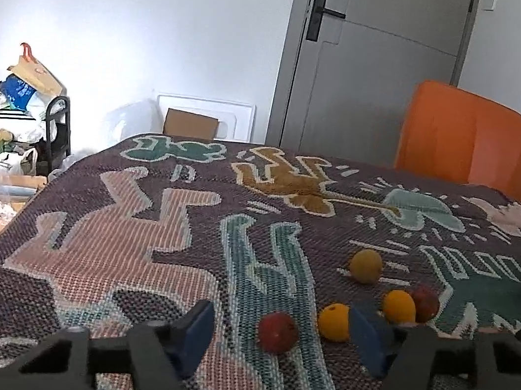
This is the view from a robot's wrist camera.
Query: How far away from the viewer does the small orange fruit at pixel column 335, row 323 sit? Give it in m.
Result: Roughly 0.215 m
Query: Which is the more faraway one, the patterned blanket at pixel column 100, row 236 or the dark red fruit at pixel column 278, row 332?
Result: The patterned blanket
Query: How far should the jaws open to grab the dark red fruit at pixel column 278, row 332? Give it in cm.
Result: Roughly 2.4 cm
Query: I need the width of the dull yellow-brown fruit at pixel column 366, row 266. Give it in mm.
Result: Roughly 27 mm
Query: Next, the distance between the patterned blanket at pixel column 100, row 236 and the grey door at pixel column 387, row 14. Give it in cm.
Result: Roughly 167.1 cm
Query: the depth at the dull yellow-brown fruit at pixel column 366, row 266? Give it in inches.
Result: Roughly 10.8 in
